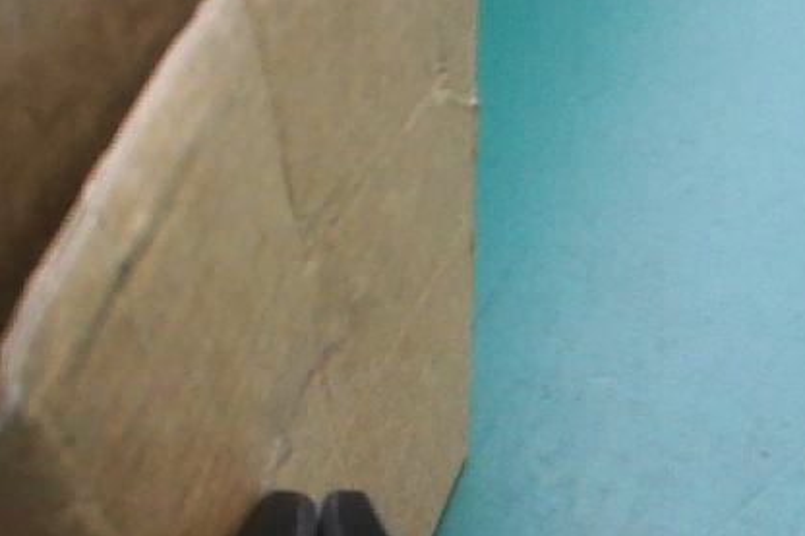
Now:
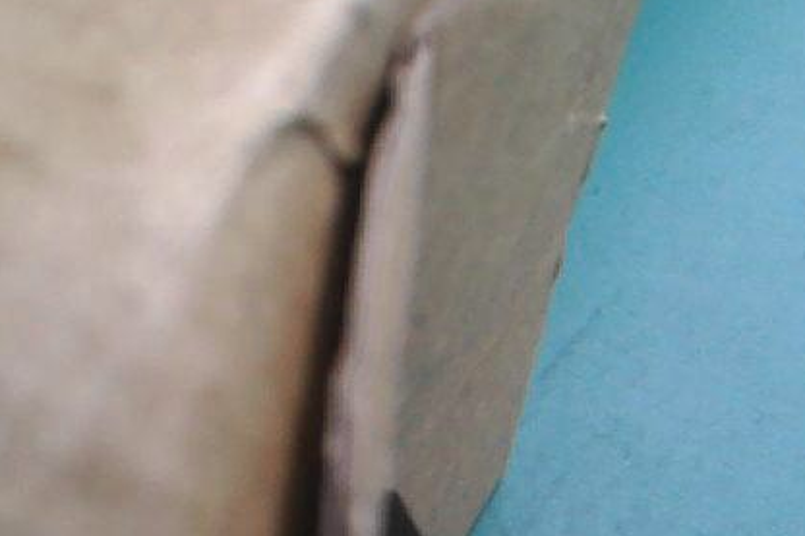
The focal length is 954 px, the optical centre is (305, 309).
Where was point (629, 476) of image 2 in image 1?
[552, 414]
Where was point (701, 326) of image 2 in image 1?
[603, 269]
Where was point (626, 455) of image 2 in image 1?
[547, 396]
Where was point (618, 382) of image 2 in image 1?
[534, 332]
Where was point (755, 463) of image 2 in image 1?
[663, 385]
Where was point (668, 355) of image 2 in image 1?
[576, 300]
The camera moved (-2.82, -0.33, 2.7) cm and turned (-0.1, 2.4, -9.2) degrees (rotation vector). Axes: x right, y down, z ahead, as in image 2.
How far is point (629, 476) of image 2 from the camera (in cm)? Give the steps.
In image 1: (552, 414)
Lens distortion: small
With the camera's turn undone = (552, 414) rotated by (0.1, -2.4, 9.2) degrees = (490, 446)
Shift in x = 490 - 629 = -139 px
Pixels from centre = 490 - 305 = 185 px
Depth = (focal length * move right - pixels from centre * move ahead) / shift = (954 * (-2.82) - 185 * 2.7) / (-139) = (-2690.28 - 499.5) / (-139) = -3189.78 / (-139) = 22.9 cm
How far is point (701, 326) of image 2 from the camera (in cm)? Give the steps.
In image 1: (603, 269)
Lens distortion: small
With the camera's turn undone = (603, 269) rotated by (0.1, -2.4, 9.2) degrees = (562, 312)
Shift in x = 562 - 701 = -139 px
Pixels from centre = 562 - 305 = 257 px
Depth = (focal length * move right - pixels from centre * move ahead) / shift = (954 * (-2.82) - 257 * 2.7) / (-139) = (-2690.28 - 693.9) / (-139) = -3384.18 / (-139) = 24.3 cm
